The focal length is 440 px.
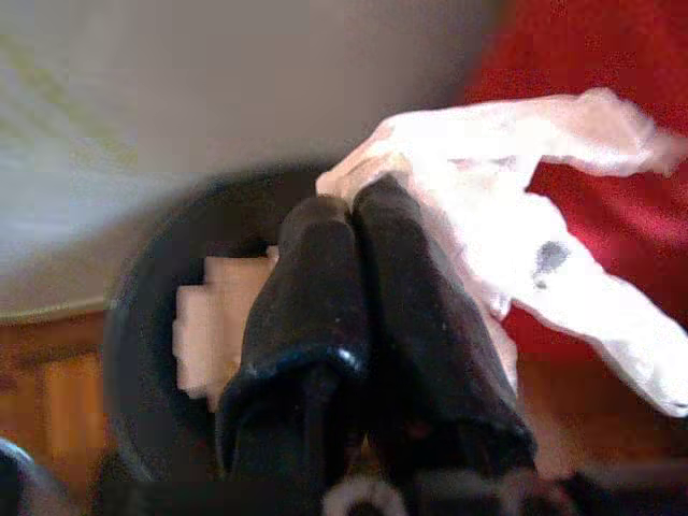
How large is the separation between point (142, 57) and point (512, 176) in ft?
0.770

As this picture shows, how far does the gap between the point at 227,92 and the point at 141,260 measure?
0.566 feet

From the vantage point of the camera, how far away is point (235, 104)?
0.306 m

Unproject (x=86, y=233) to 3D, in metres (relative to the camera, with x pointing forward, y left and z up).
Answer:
(0.434, 0.259, 0.020)

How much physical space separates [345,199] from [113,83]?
241 mm

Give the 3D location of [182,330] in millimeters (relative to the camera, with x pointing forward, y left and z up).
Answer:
(419, 156, -74)

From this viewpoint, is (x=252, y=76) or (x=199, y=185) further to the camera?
(x=199, y=185)

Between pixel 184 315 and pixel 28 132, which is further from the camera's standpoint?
pixel 184 315

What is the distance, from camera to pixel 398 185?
89mm

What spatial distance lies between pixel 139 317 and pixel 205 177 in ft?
0.450

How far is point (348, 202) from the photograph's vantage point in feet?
0.286

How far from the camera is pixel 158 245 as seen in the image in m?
0.385

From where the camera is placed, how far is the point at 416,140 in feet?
0.331

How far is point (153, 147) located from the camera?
329 millimetres

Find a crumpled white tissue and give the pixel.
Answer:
(515, 214)

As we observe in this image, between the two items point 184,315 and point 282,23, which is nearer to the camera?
point 282,23

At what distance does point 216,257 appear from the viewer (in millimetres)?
432

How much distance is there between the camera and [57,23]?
0.217 m
